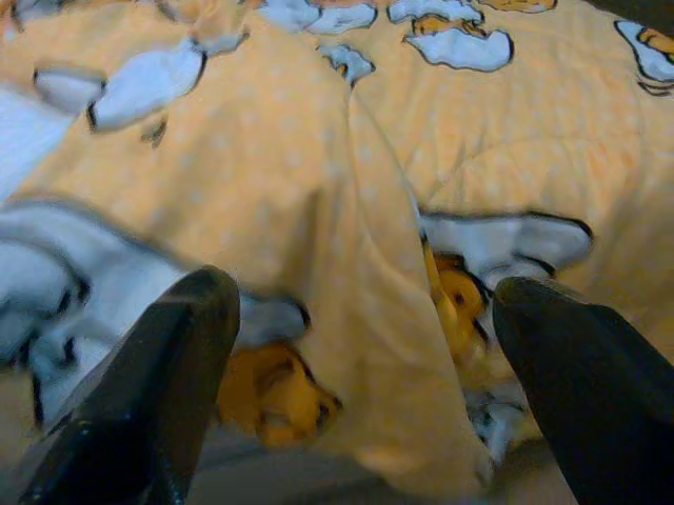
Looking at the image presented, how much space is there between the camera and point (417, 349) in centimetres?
32.0

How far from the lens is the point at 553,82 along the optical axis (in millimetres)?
389

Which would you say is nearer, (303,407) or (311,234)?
(311,234)

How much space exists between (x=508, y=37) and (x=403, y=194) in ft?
0.858

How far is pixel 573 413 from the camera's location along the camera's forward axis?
75 mm

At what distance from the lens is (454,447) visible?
398mm

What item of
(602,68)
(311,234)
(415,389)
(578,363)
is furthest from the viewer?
(602,68)

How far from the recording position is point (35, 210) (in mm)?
277

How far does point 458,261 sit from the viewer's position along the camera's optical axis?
0.342 meters

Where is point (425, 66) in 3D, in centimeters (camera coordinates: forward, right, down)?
(39.3, 8.2, -16.8)

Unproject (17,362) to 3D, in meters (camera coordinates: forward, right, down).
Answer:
(0.292, -0.218, 0.078)

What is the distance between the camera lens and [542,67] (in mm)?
404

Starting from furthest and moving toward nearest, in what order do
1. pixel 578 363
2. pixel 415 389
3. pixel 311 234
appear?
1. pixel 415 389
2. pixel 311 234
3. pixel 578 363

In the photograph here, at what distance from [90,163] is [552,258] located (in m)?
0.364

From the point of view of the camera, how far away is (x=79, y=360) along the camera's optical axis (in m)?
0.297

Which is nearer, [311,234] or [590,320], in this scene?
[590,320]

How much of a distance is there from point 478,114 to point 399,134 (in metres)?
0.076

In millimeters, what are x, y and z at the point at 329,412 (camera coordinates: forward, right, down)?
(371, -7, 143)

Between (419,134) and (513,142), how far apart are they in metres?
0.078

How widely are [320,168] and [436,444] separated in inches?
10.56

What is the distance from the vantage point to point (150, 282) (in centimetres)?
28.8

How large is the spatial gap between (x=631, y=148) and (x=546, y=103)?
79mm

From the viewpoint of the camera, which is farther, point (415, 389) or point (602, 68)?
point (602, 68)
